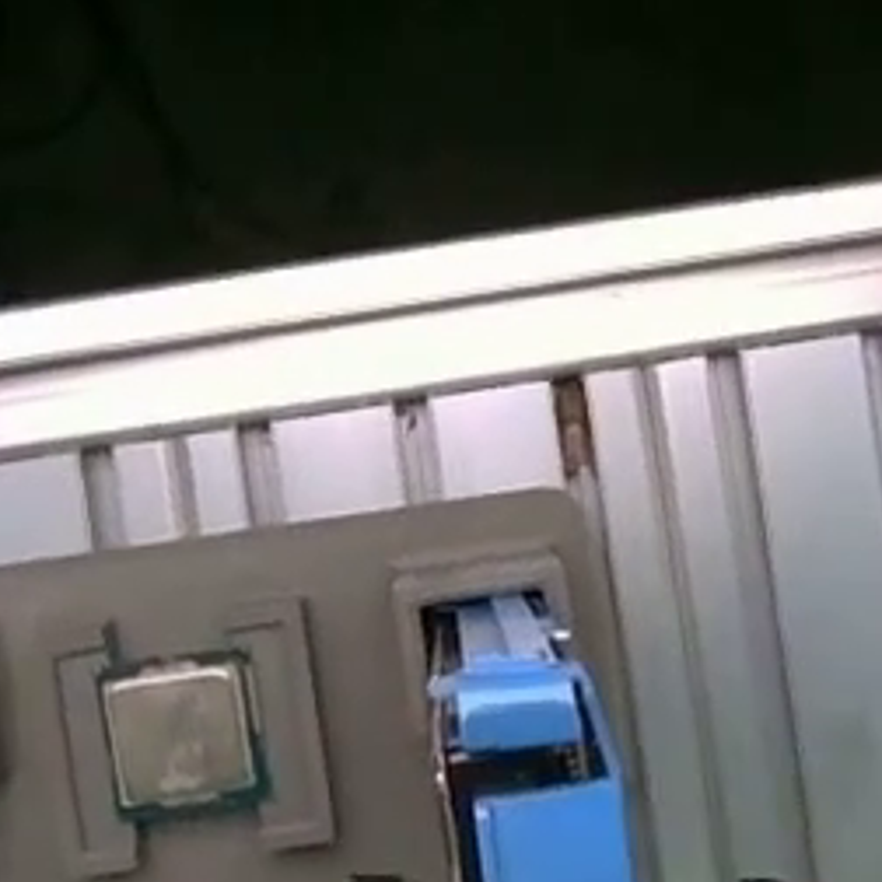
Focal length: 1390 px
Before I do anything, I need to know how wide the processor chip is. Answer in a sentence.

The processor chip is roughly 1.3 inches across.

